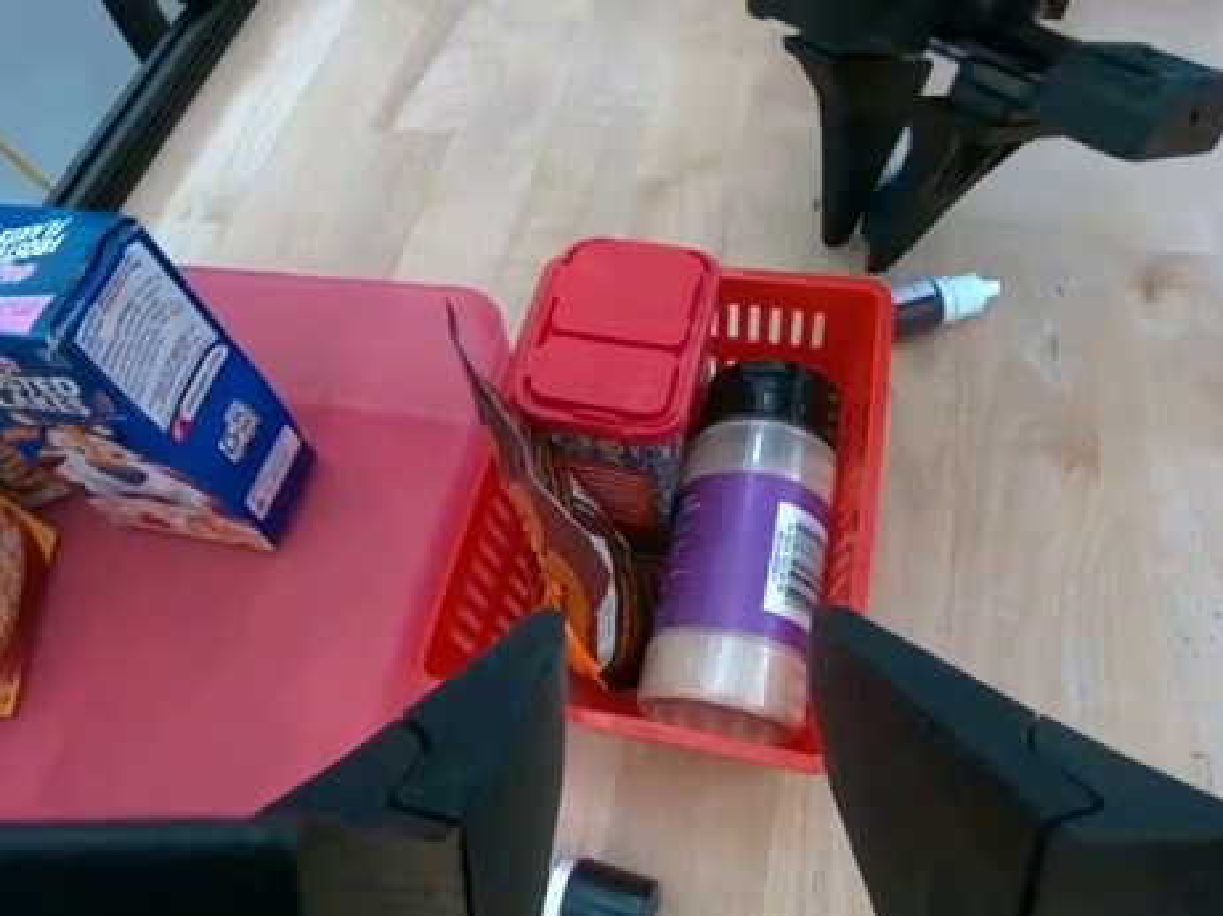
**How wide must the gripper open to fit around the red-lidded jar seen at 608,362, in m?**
0.051 m

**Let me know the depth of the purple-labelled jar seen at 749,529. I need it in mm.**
242 mm

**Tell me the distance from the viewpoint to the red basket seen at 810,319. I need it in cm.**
27.9 cm

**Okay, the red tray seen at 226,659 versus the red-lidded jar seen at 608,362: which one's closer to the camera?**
The red-lidded jar

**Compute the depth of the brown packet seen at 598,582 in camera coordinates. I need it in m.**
0.188 m

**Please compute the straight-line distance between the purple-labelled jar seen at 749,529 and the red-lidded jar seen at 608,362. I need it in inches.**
2.4 in

